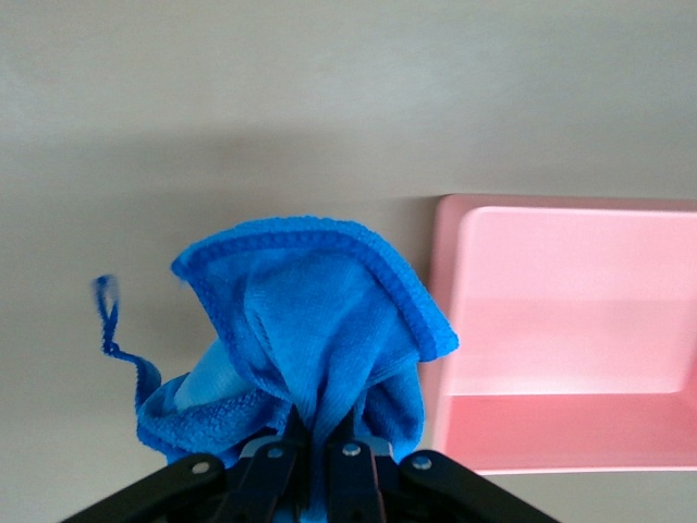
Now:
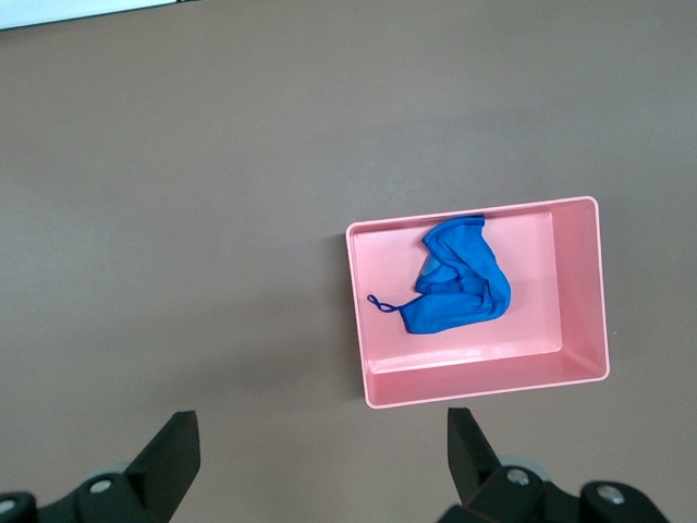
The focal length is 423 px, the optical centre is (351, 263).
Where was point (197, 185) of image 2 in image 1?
[189, 74]
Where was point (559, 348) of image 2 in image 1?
[678, 388]
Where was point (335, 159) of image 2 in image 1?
[443, 67]
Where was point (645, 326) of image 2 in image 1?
out of view
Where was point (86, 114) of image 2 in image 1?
out of view
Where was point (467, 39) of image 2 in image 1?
out of view
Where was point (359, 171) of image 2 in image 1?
[478, 96]
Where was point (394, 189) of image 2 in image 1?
[527, 136]
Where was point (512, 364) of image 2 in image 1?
[618, 410]
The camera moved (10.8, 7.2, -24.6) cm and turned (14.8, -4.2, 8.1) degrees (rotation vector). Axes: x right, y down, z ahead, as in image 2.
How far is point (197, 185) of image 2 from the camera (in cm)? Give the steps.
Match in image 1: (189, 74)
Lens distortion: small
Corrected for the turn = (189, 74) rotated by (-14.8, 4.2, -8.1) degrees = (218, 216)
Disparity in y = 216 - 185 = 31 px
Pixels from centre = 216 - 263 = -47 px
Depth = (focal length × move down - pixels from centre × move ahead) / disparity = (423 × 7.2 - (-47) × (-24.6)) / 31 = (3045.6 - 1156.2) / 31 = 1889.4 / 31 = 60.9 cm
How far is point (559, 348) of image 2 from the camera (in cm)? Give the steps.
Match in image 1: (678, 388)
Lens distortion: small
Corrected for the turn = (678, 388) rotated by (-14.8, 4.2, -8.1) degrees = (797, 472)
Disparity in x = 797 - 559 = 238 px
Pixels from centre = 797 - 351 = 446 px
Depth = (focal length × move right - pixels from centre × move ahead) / disparity = (423 × 10.8 - 446 × (-24.6)) / 238 = (4568.4 - (-10971.6)) / 238 = 15540 / 238 = 65.3 cm
